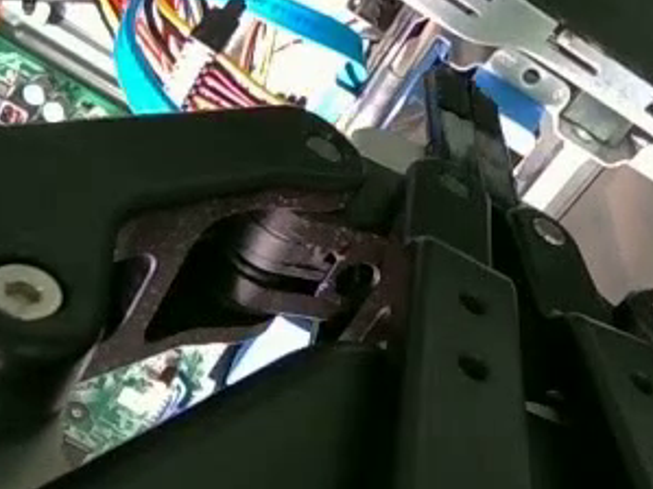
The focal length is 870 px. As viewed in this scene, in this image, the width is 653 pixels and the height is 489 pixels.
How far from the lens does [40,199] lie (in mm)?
84

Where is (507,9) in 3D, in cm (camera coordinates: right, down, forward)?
(3.2, -4.1, 14.8)

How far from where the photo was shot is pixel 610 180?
0.322m

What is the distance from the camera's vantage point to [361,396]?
0.284ft

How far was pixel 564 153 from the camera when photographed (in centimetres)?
33.9

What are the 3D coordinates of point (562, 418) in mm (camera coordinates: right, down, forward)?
(27, 20, 97)

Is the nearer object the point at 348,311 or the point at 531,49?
the point at 348,311

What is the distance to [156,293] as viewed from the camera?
105mm

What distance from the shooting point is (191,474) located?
71mm

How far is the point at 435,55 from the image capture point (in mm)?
180

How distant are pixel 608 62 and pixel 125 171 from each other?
0.094 metres

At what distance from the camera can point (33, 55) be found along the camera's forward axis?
1.148 ft

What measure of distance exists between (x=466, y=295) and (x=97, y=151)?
4.3 centimetres

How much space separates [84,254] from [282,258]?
4.2cm

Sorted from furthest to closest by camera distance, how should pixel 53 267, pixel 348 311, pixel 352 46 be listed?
1. pixel 352 46
2. pixel 348 311
3. pixel 53 267

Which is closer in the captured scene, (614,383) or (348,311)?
(614,383)

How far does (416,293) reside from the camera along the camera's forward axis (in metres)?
0.094

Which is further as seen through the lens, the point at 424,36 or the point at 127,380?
the point at 127,380

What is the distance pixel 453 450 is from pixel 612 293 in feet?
0.719

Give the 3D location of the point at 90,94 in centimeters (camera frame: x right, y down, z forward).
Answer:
(-9.3, -6.0, 34.8)

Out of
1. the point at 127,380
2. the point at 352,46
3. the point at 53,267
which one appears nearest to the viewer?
the point at 53,267

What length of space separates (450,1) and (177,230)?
0.251ft

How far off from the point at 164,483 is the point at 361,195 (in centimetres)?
6.2
